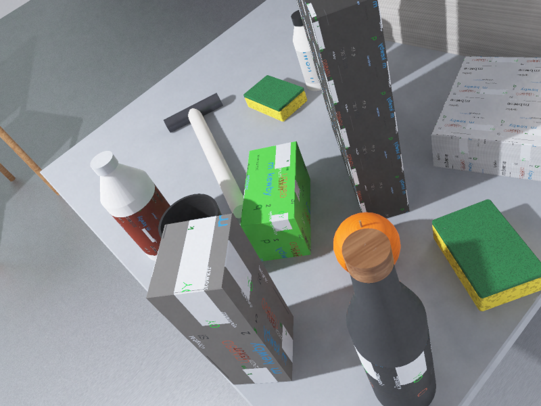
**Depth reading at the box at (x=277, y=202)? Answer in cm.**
Approx. 55.0 cm.

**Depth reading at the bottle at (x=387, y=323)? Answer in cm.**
Approx. 31.6 cm.

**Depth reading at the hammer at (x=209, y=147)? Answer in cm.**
Approx. 74.8 cm.

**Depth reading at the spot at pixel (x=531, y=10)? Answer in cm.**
Approx. 61.2 cm.

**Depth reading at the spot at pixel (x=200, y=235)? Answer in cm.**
Approx. 38.9 cm.

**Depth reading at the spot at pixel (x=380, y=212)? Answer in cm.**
Approx. 57.0 cm.

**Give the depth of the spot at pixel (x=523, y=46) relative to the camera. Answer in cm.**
Approx. 65.5 cm.

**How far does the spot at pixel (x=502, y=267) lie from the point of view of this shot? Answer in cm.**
Approx. 45.6 cm.

